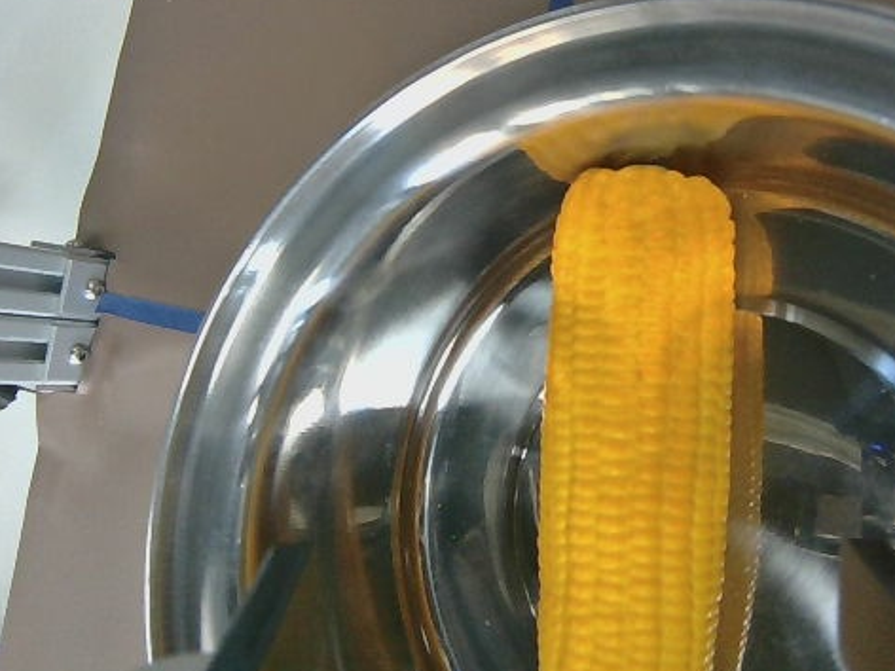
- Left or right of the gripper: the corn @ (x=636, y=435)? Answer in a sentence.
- For alignment with the corn @ (x=636, y=435), the direction of travel is right.
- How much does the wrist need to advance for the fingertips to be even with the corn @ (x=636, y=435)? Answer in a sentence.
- Ignoring sideways offset, the corn @ (x=636, y=435) is ahead of the fingertips along the approach axis by 0.046 meters.
